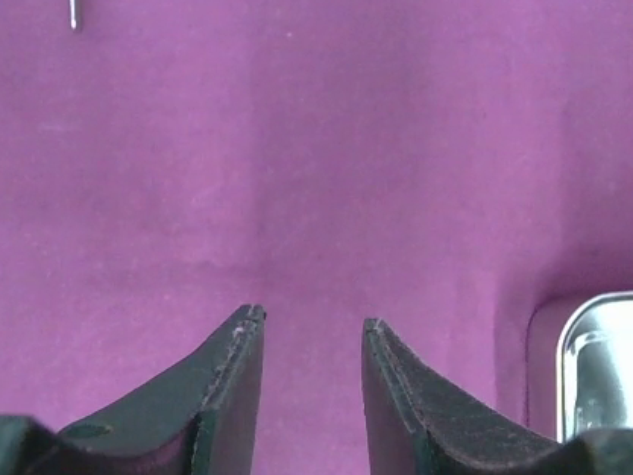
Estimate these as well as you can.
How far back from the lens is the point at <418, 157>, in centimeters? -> 31cm
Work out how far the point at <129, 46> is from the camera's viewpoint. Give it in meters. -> 0.29m
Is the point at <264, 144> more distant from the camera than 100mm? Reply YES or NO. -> YES
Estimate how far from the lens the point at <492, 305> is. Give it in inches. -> 13in
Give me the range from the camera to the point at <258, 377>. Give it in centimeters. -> 14cm
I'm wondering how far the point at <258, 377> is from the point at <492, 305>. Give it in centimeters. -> 22cm
